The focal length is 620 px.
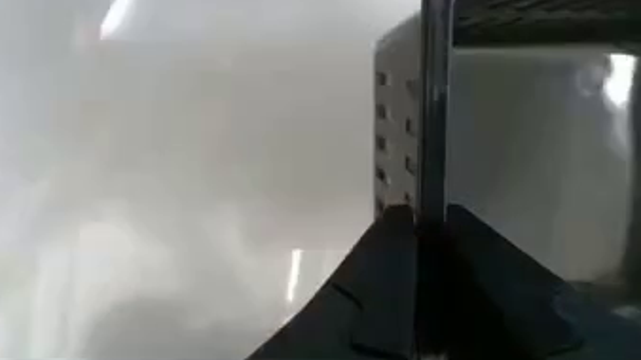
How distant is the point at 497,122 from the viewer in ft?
0.62

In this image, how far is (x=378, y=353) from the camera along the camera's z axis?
6.1 cm

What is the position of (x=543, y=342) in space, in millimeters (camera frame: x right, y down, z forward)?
(23, 17, 63)

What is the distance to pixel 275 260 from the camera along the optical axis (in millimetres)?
224

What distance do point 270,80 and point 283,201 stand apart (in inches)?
1.67

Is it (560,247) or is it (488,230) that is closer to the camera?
(488,230)

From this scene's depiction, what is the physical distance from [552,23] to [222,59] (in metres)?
0.11

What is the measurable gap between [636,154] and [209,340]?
158mm

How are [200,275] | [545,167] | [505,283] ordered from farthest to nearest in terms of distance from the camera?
[200,275], [545,167], [505,283]

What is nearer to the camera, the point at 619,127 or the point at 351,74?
the point at 619,127

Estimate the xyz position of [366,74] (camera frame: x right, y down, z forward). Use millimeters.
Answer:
(17, -38, 222)

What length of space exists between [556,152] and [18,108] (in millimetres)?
169

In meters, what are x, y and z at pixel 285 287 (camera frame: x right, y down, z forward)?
(-0.012, 0.038, 0.226)

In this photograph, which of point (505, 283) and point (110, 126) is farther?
point (110, 126)

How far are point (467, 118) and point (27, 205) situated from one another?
0.14 meters

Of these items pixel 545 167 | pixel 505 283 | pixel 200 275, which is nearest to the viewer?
pixel 505 283

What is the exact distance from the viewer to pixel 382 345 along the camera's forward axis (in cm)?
6.3

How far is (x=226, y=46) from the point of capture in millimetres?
210

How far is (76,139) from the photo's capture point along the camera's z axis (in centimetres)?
20.3

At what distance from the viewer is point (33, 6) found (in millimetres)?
195

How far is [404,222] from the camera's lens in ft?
0.32

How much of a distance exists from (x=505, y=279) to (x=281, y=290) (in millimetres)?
155

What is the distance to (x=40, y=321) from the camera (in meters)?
0.21
